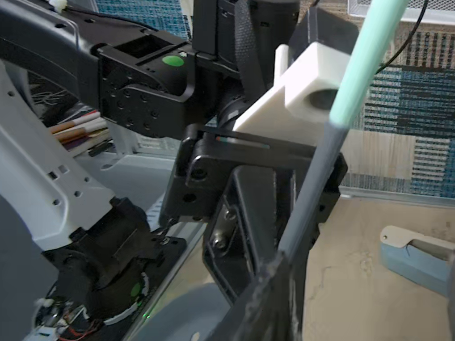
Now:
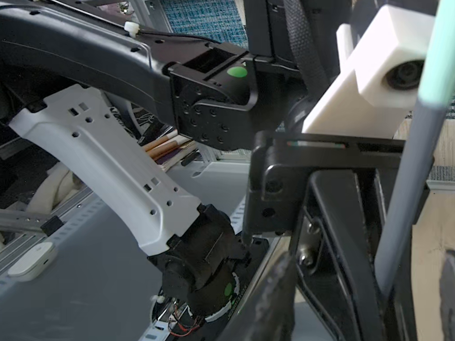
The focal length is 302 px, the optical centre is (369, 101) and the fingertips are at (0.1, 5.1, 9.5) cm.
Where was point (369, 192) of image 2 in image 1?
[285, 188]
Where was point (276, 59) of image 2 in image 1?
[219, 58]
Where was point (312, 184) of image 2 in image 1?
[234, 176]
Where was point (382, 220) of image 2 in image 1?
[291, 212]
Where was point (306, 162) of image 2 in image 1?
[232, 157]
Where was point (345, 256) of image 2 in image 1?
[254, 239]
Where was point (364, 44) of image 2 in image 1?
[294, 69]
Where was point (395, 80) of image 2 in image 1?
[316, 101]
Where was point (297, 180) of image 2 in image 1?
[221, 172]
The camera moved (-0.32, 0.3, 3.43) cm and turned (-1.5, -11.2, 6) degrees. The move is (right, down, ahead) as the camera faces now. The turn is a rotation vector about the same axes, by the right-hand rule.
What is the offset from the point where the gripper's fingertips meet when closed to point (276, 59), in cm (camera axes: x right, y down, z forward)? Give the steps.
Same point in image 1: (219, 58)
Lens distortion: small, but non-square pixels can throw off triangulation
Depth ≈ 21.2 cm
Right of the camera ≈ -6.5 cm
Down from the camera ≈ -2.7 cm
Offset = (right, down, depth) - fingertips = (-6.5, -2.7, 21.2) - (0.1, 5.1, 9.5) = (-6.6, -7.8, 11.7) cm
Between the fingers? no
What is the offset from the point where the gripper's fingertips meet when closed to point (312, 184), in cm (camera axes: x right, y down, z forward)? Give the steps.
Same point in image 1: (234, 176)
Lens distortion: small
Corrected for the turn = (234, 176) rotated by (1.5, 11.2, -6) degrees = (308, 173)
Parallax in y = 173 - 184 = -11 px
Pixels from centre = 173 - 101 = 72 px
Depth = (focal length * move down - pixels from centre * move ahead) / parallax = (302 * 0.3 - 72 * 3.43) / (-11) = (90.6 - 246.96) / (-11) = -156.36 / (-11) = 14.2 cm
Right of the camera ≈ -2.7 cm
Down from the camera ≈ 3.7 cm
Offset = (right, down, depth) - fingertips = (-2.7, 3.7, 14.2) - (0.1, 5.1, 9.5) = (-2.8, -1.4, 4.7) cm
Between the fingers? no
